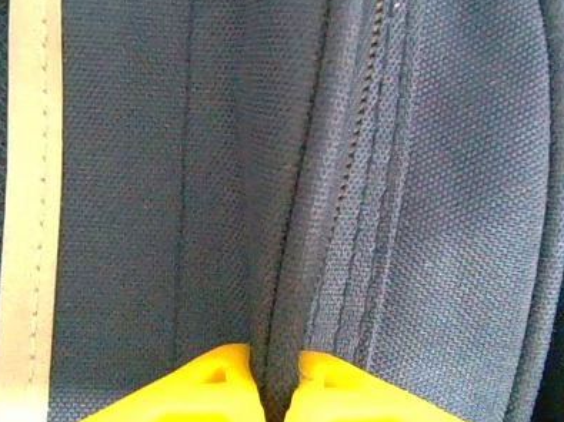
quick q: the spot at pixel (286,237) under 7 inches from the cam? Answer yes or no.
Yes.
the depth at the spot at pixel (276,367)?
3.2 inches.
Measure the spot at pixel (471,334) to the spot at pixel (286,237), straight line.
1.7 inches.
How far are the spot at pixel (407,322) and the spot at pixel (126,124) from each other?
2.4 inches.
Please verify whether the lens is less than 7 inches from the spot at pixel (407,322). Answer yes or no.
Yes.
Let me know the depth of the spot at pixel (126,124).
4.1 inches.
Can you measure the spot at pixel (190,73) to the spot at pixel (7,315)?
2.3 inches.
